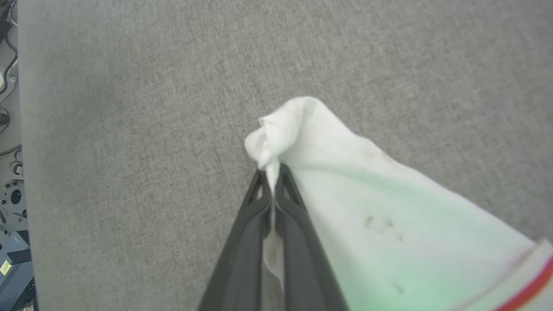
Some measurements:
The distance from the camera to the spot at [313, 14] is 4.3 inches.
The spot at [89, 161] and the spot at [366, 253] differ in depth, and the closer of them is the spot at [366, 253].
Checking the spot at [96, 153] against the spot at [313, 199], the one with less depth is the spot at [313, 199].
